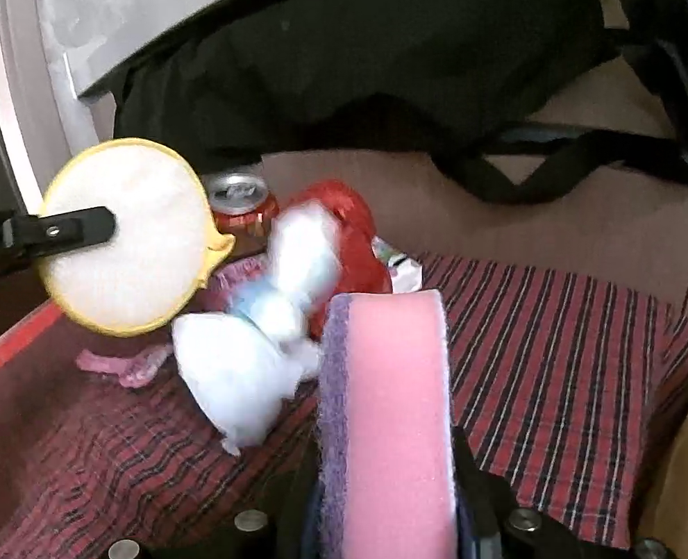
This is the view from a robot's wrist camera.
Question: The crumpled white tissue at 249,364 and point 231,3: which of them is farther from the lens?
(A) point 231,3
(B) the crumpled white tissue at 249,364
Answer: A

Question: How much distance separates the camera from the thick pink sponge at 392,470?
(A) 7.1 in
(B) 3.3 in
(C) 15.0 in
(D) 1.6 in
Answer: B

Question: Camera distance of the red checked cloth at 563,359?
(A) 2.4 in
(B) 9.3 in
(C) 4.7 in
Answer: B

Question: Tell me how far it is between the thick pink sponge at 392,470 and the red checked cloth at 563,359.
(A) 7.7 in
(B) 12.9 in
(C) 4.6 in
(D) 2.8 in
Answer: A

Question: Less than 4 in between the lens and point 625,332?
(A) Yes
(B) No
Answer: B

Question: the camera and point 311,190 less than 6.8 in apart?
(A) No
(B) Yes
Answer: A

